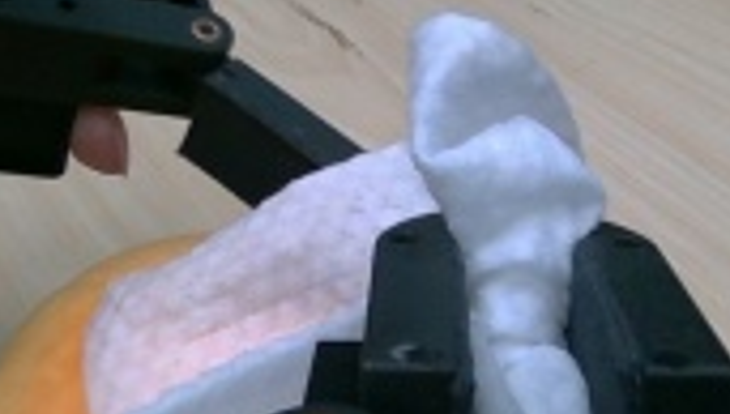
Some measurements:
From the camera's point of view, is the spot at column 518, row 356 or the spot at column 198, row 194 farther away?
spot at column 198, row 194
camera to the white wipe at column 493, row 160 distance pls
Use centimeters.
10.5
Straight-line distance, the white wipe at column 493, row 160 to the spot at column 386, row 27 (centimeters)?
29.7
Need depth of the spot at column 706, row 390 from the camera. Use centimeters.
7.1
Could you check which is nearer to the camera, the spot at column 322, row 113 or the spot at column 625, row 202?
spot at column 625, row 202
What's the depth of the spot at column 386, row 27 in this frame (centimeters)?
39.4
